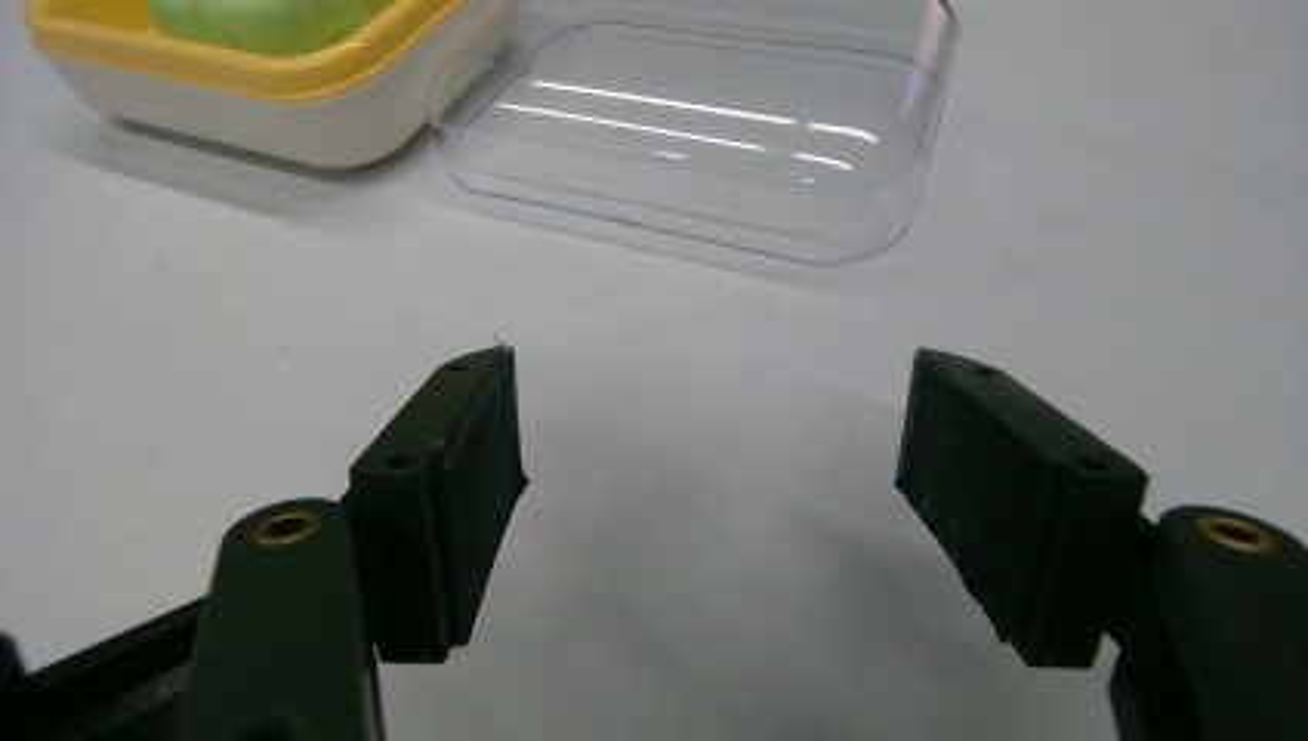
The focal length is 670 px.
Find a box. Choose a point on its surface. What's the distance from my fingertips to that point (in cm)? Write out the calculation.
Where the fingertips would meet: at (705, 409), depth ≈ 11.2 cm
Box: at (263, 94), depth ≈ 17.0 cm
Forward = object depth - fingertip depth = 17.0 - 11.2 = 5.8 cm
Right of the fingertips ≈ -10.8 cm
Down from the fingertips ≈ -7.7 cm
Straight-line distance = sqrt(forward^2 + right^2 + down^2) = sqrt(5.8^2 + (-10.8)^2 + (-7.7)^2) = 14.5 cm
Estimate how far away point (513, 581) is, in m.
0.118
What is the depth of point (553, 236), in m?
0.170
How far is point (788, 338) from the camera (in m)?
0.144
